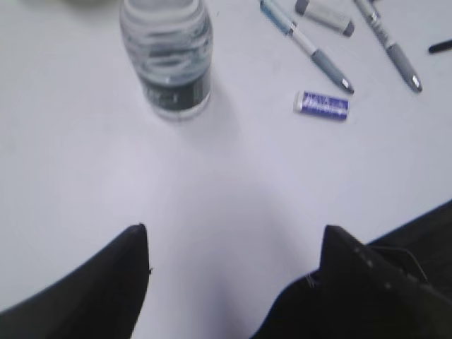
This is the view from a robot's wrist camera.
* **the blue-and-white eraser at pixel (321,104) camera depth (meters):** 0.324
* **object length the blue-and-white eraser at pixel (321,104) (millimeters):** 50
